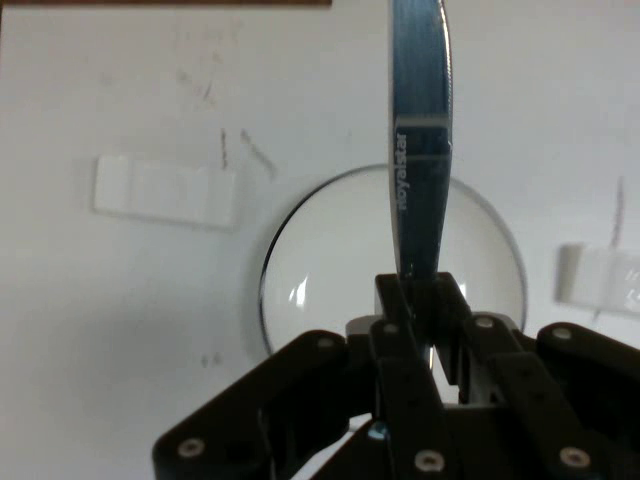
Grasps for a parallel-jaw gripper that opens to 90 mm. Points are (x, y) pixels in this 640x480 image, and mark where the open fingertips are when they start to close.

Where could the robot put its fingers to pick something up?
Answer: [[162, 238], [177, 151]]

